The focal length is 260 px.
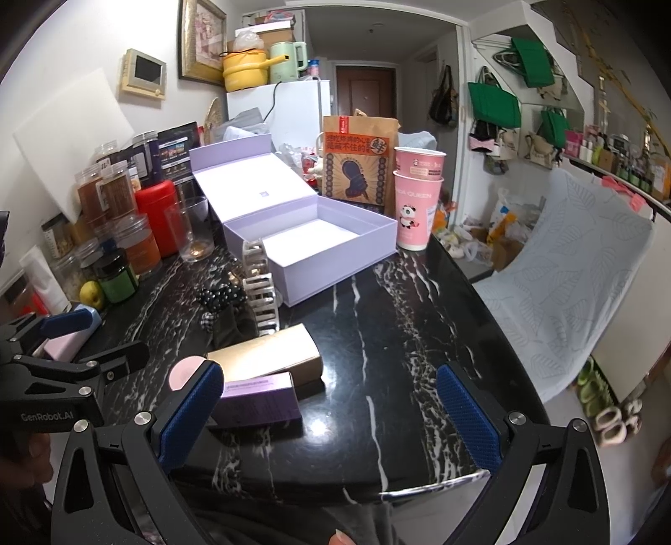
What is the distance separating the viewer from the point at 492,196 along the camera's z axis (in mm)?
1863

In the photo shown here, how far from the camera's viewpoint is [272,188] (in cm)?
52.5

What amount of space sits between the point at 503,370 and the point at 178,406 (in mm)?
294

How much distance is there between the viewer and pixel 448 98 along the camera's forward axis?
5.477 feet

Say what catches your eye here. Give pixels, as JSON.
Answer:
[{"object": "box", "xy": [327, 247]}, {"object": "cloth-draped chair", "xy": [565, 285]}]

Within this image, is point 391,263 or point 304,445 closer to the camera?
point 304,445

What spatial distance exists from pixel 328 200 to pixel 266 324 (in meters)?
0.342

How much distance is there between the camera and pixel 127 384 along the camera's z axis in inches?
8.69

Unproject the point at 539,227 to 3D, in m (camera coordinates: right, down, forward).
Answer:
(0.696, -0.195, 0.638)

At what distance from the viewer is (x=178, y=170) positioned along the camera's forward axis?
49.5cm

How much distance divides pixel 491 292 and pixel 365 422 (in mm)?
754

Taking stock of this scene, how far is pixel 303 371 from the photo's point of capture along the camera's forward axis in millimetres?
221

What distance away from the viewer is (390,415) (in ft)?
0.672

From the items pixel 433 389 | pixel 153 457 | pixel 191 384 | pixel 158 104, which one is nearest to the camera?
pixel 153 457

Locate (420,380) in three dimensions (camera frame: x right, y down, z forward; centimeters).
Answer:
(8.9, 9.3, 23.3)

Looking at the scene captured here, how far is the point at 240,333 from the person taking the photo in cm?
25.6

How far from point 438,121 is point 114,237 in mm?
2464

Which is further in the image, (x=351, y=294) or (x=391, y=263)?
(x=391, y=263)
